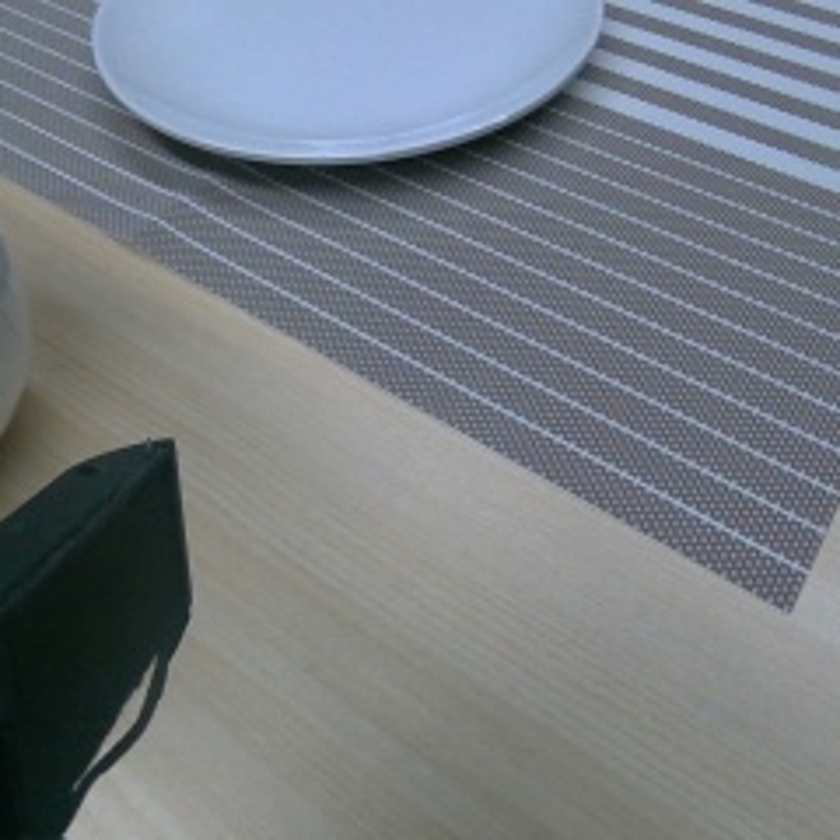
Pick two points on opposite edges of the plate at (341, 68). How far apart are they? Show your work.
True span ≈ 16.5 cm
Opposite edges: (106, 82), (565, 82)
Span in pixels = 565 − 106 = 459 px
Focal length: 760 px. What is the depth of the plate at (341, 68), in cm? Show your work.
Depth = focal length × true span ÷ span in pixels = 760 × 16.5 ÷ 459 = 27.3 cm
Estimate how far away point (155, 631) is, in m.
0.08
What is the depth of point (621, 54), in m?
0.31
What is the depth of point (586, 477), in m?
0.20
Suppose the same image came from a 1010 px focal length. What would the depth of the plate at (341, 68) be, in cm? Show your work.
Depth = focal length × true span ÷ span in pixels = 1010 × 16.5 ÷ 459 = 36.3 cm
